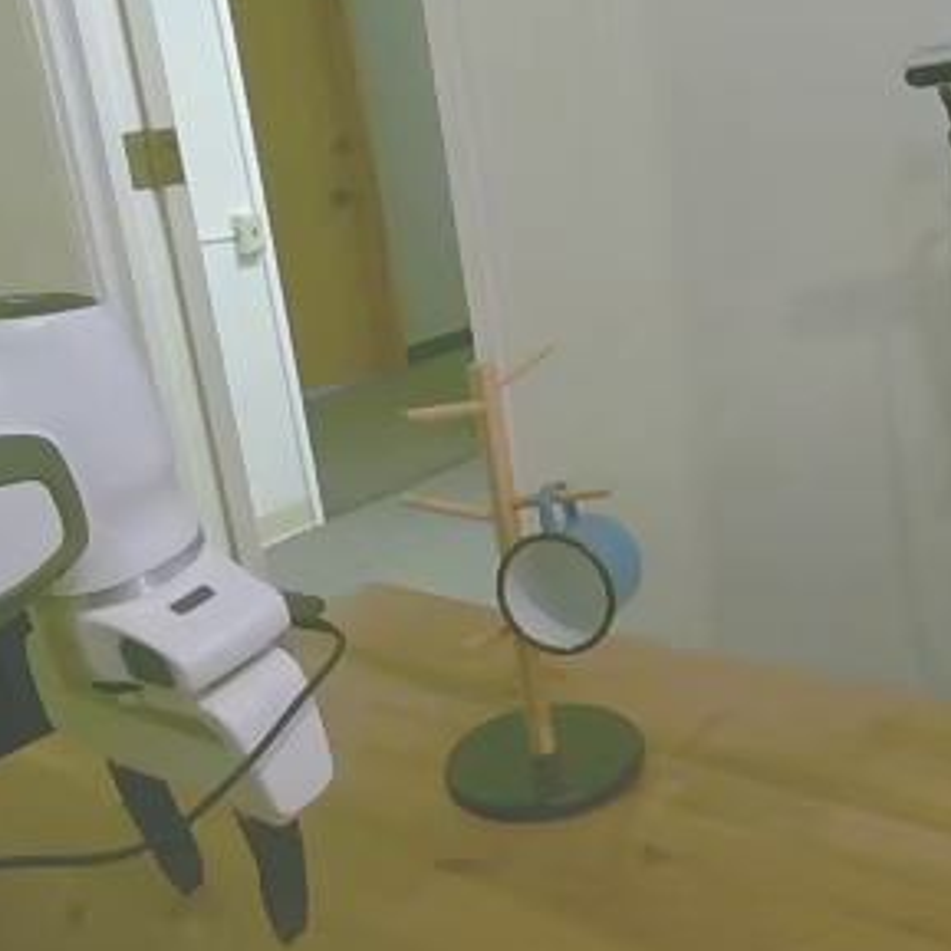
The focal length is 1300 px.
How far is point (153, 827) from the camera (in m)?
0.71
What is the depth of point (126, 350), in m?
0.59
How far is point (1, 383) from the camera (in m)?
0.55
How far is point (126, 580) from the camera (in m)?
0.60
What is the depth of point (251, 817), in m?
0.64
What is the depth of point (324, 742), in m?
0.62
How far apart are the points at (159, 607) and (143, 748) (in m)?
0.10
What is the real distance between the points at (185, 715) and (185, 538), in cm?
8.6
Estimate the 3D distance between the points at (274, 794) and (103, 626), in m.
0.11
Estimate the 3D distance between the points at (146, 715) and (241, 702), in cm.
8.7
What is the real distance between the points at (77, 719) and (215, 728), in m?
0.13
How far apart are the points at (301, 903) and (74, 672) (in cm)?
17.5
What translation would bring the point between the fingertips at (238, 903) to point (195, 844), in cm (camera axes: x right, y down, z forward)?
-3.0, -2.5, 2.3
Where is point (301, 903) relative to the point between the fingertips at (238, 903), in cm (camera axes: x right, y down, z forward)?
4.0, -1.1, -3.0
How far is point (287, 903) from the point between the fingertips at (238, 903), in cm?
5.4
